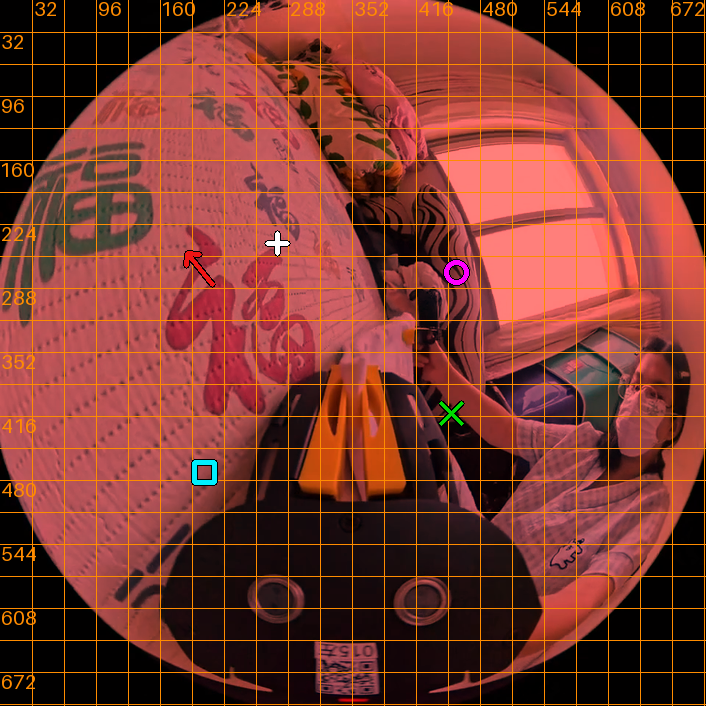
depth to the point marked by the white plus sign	15.4 cm
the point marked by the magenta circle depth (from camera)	64.1 cm
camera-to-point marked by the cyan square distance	6.6 cm
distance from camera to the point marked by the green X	64.9 cm
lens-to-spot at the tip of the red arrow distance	7.7 cm
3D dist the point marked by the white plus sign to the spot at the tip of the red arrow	9.1 cm
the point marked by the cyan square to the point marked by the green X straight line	71.5 cm
